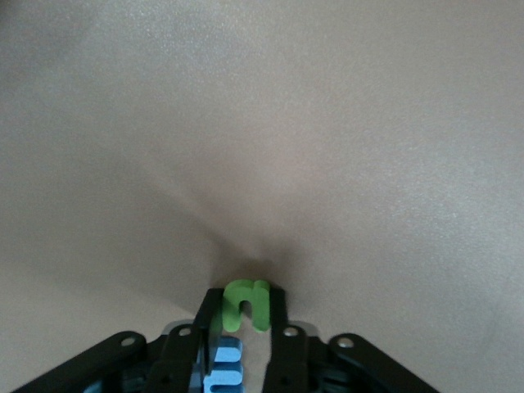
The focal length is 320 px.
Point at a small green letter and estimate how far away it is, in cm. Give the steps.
Location: (236, 309)
Opposite edges: (222, 305), (269, 305)
Size in pixels = 269 - 222 = 47 px
Physical size ≈ 2.3 cm
Distance = focal length * physical size / size in pixels = 320 * 2.3 / 47 = 15.7 cm
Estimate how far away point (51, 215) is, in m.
0.151
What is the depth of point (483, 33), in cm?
12.6
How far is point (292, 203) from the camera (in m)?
0.145
